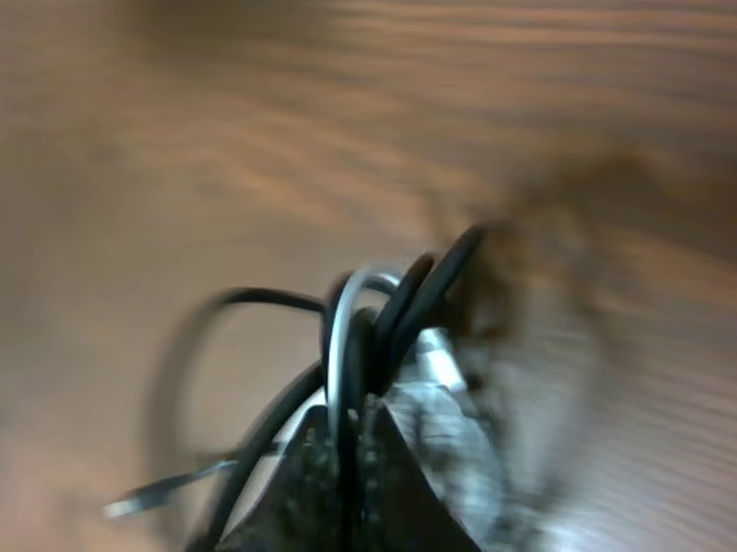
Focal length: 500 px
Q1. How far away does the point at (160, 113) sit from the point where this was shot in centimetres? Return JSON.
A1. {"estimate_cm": 25.4}

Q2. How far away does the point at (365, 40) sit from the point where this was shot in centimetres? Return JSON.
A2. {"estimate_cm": 19.9}

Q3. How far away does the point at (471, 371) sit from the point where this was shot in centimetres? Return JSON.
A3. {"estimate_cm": 18.0}

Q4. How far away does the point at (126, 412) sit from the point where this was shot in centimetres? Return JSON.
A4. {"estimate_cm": 26.9}

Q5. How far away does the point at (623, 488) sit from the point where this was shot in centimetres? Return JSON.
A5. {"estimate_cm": 15.9}

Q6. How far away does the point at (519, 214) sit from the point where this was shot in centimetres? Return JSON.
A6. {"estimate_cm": 17.2}

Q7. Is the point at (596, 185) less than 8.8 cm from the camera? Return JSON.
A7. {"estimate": false}

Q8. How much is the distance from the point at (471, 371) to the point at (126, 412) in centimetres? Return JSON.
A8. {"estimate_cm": 19.7}

